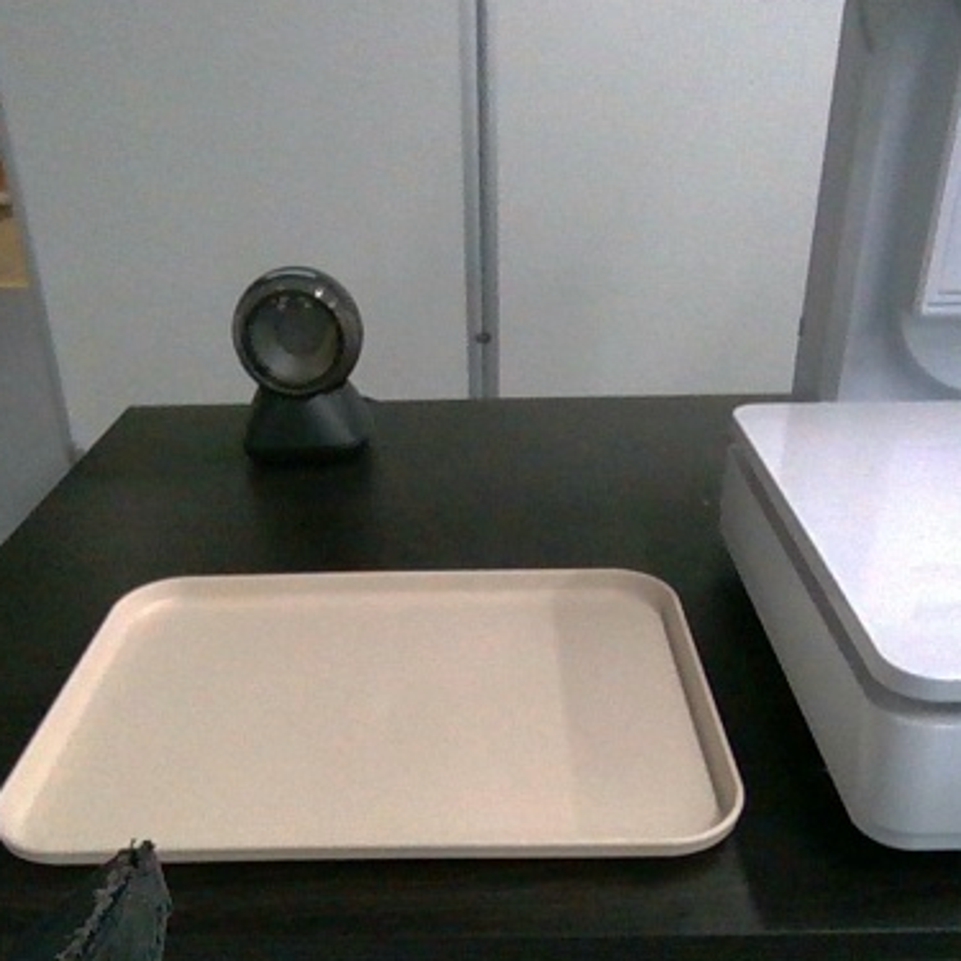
<question>Robot self-check: advance 40 cm in gripper direction; still short of the beige tray? Write 1 for yes and 0 for no.</question>
<answer>0</answer>
<question>left shift needed to align gripper with the beige tray? Write 1 for yes and 0 for no.</question>
<answer>1</answer>
